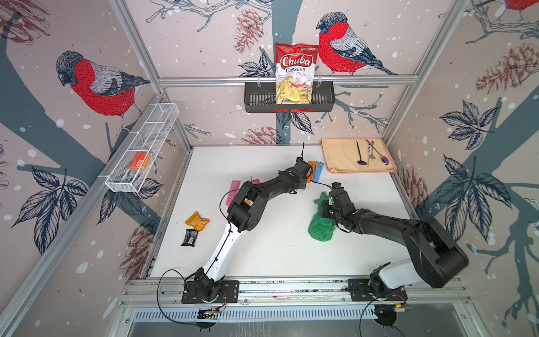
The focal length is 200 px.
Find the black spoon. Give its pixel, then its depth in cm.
(361, 162), 113.5 cm
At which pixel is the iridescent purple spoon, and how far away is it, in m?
(385, 161), 1.142 m
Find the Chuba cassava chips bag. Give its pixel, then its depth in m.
(295, 63), 0.864 m
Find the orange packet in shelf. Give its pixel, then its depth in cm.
(139, 161), 72.4 cm
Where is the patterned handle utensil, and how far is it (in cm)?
(369, 145), 122.4 cm
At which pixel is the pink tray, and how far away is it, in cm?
(362, 155), 117.5 cm
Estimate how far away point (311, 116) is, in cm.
115.7
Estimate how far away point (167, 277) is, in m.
0.78
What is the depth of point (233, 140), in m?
1.26
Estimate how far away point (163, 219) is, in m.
0.99
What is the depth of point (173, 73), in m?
0.93
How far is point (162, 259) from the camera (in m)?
0.83
